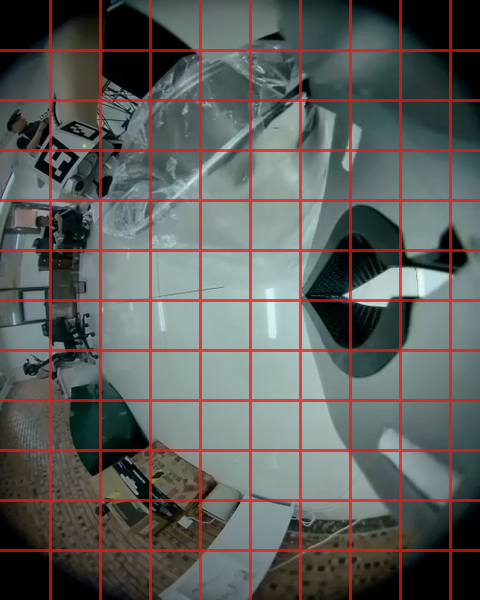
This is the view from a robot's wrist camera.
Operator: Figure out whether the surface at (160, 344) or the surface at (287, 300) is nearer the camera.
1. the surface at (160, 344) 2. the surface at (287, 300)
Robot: 2
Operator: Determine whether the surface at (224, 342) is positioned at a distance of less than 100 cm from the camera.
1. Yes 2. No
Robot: 1
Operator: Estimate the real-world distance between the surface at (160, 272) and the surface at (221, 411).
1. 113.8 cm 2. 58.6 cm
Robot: 2
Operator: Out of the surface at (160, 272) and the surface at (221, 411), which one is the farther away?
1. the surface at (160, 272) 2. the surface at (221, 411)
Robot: 1
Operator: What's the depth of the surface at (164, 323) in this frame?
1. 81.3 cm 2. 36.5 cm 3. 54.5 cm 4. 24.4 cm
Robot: 3
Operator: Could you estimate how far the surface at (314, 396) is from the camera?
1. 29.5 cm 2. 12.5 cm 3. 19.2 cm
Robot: 1
